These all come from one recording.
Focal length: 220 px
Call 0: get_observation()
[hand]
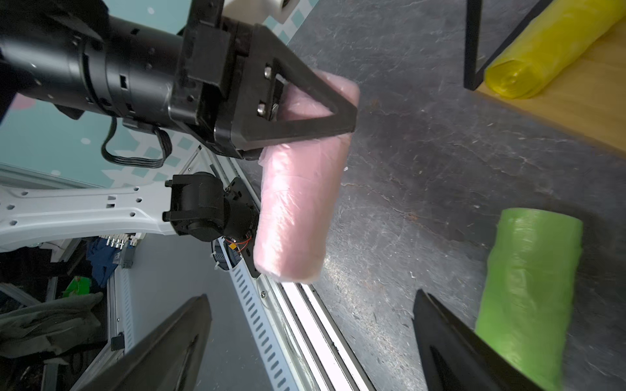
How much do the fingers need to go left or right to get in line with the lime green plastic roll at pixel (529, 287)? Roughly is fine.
181 millimetres right.
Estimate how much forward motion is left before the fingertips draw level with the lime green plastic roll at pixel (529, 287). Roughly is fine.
67 millimetres.
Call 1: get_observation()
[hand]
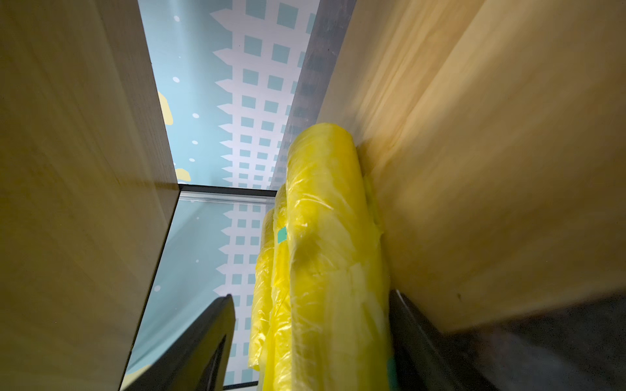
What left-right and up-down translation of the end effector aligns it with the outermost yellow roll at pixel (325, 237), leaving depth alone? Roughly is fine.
6 millimetres right, then 30 millimetres up.
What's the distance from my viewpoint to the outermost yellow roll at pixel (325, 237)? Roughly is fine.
92 millimetres.
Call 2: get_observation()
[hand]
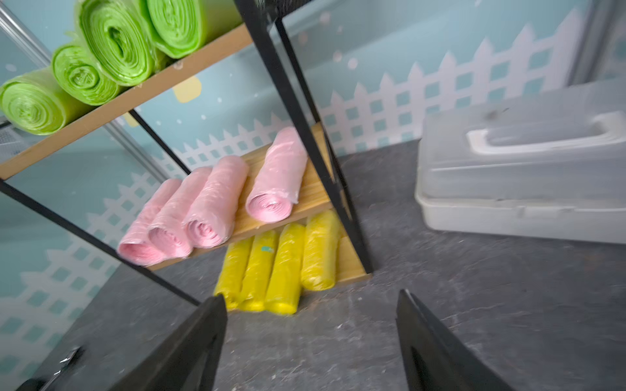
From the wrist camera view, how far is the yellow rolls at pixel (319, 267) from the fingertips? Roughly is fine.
261 millimetres.
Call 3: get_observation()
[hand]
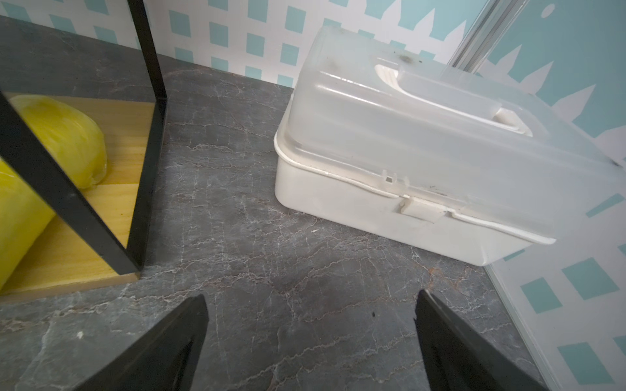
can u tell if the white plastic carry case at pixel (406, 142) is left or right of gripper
Right.
